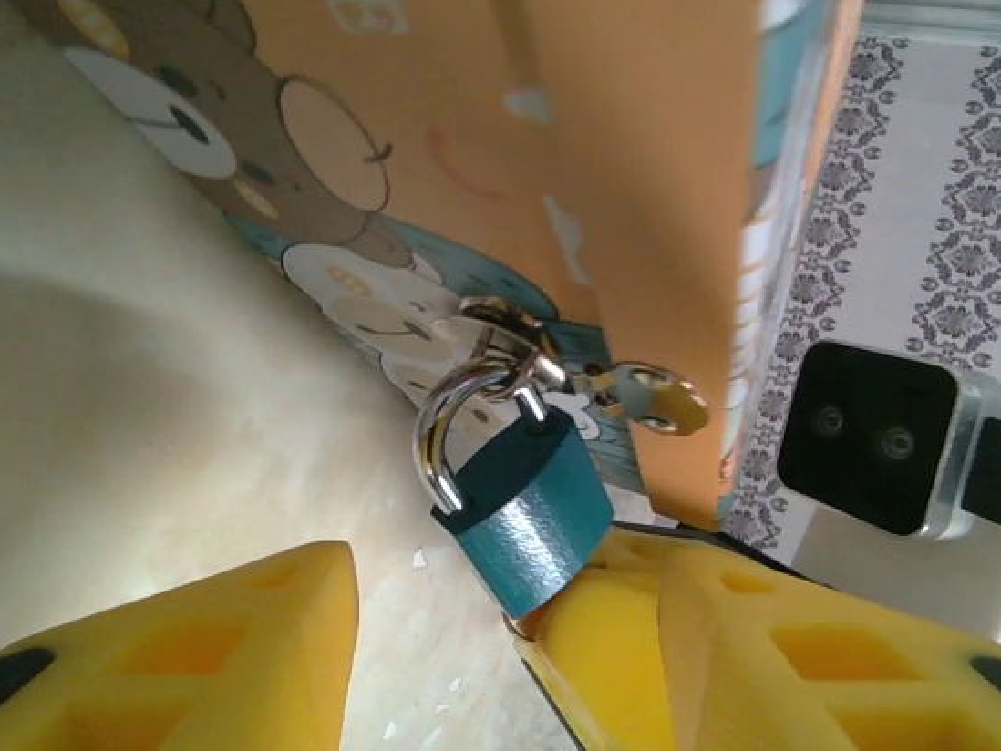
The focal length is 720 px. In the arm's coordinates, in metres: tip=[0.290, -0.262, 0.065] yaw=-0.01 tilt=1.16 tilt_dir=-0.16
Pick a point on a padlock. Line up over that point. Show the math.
Padlock: pixel (524, 505)
Where the gripper would land: (203, 462)
Offset right in the image ≈ 0.011 m
Offset up in the image ≈ 0.002 m
Image right, in the arm's axes = (cos(yaw), sin(yaw)) = (cos(-0.01), sin(-0.01)) = (1.000, -0.010)
Image up, in the arm's axes = (-sin(yaw), cos(yaw)) = (0.010, 1.000)
Move = offset right × image right + offset up × image up = 0.011 × (1.000, -0.010) + 0.002 × (0.010, 1.000) = (0.011, 0.002) m
Goal = tip + move = (0.290, -0.262) + (0.011, 0.002) = (0.301, -0.260) m
Distance to move = √(0.011² + 0.002²) = 0.011 m
Lined up before moving (within 0.02 m)? 0.011 < 0.02, so yes
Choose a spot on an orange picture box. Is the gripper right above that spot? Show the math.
Orange picture box: pixel (622, 95)
Where the gripper would land: (203, 462)
Offset right in the image ≈ -0.005 m (measured parallel to the ground, though from here the point appears right of the landing spot)
Offset up in the image ≈ 0.066 m
Image right, in the arm's axes = (cos(yaw), sin(yaw)) = (cos(-0.01), sin(-0.01)) = (1.000, -0.010)
Image up, in the arm's axes = (-sin(yaw), cos(yaw)) = (0.010, 1.000)
Move = offset right × image right + offset up × image up = -0.005 × (1.000, -0.010) + 0.066 × (0.010, 1.000) = (-0.004, 0.066) m
Goal = tip + move = (0.290, -0.262) + (-0.004, 0.066) = (0.286, -0.196) m
Distance to move = √((-0.004)² + 0.066²) = 0.066 m
Lined up (within 0.02 m)? 0.066 ≥ 0.02, so no
